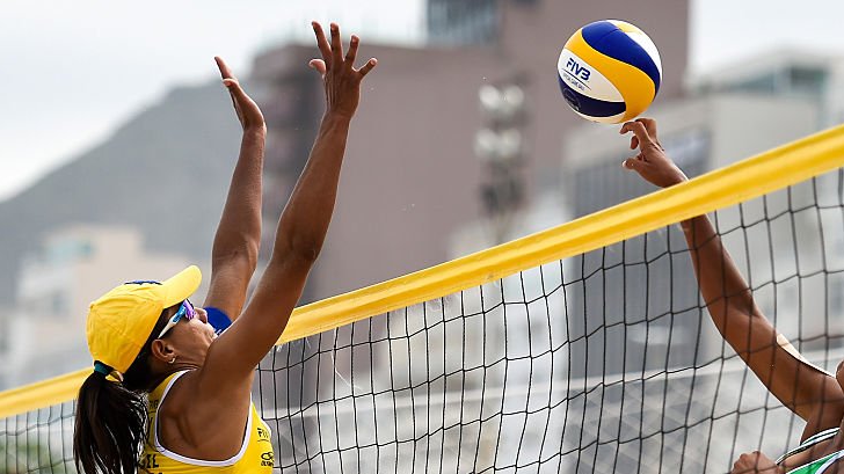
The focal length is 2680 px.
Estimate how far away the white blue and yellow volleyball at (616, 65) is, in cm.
771.5
